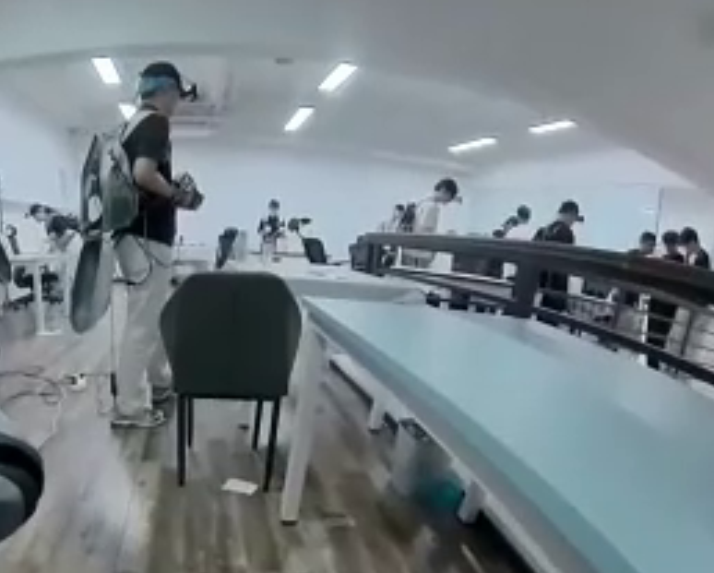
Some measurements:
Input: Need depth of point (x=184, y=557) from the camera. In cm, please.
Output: 100.2 cm.
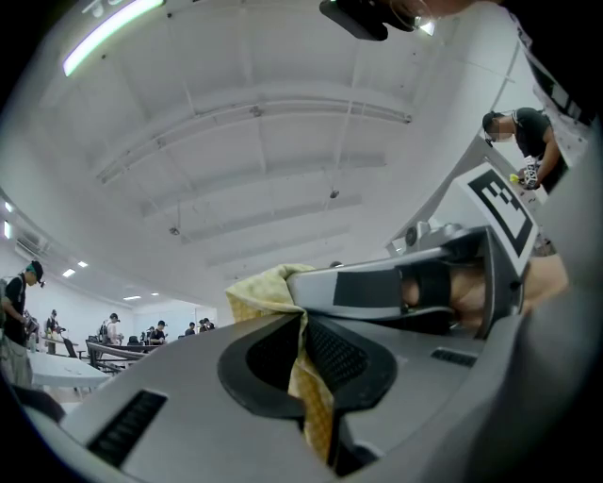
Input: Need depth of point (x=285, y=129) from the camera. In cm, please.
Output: 193.0 cm.
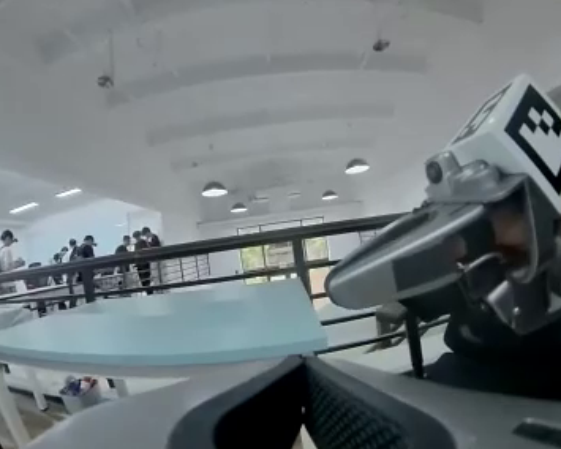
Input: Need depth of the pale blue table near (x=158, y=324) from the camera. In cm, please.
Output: 62.8 cm.
